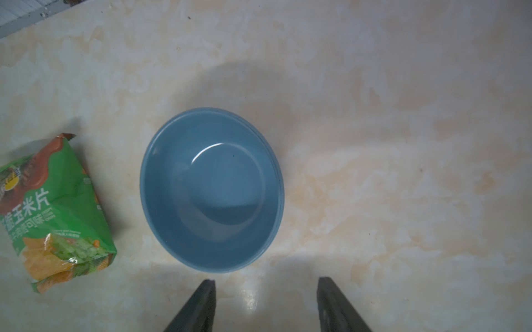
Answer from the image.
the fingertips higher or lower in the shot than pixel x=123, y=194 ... Lower.
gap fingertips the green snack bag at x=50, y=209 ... 22.1 cm.
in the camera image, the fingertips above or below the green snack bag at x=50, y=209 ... Below.
